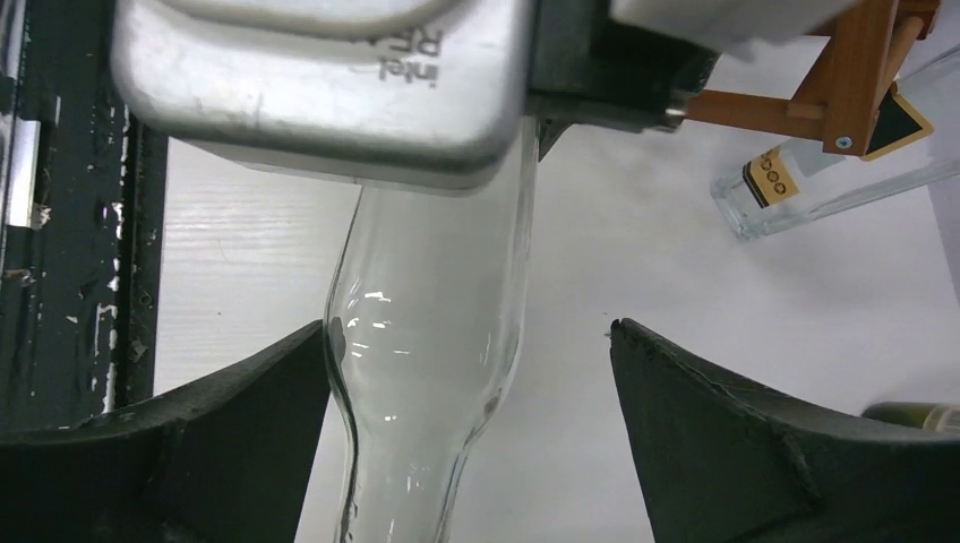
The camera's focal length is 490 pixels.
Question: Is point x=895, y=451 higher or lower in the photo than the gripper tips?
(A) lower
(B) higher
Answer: (A)

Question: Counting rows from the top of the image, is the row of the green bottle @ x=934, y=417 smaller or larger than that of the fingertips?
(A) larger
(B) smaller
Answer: (A)

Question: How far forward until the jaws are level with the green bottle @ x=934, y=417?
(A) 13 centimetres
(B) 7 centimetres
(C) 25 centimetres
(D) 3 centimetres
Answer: (B)

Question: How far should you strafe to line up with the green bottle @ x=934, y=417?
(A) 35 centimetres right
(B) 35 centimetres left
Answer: (A)

